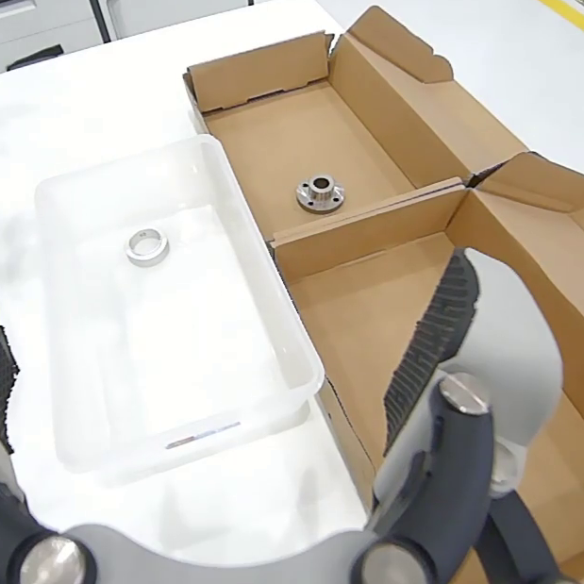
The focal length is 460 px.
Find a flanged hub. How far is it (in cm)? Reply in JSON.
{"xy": [320, 195], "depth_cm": 52.8}
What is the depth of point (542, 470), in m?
0.357
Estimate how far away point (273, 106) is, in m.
0.655
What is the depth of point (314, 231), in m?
0.437
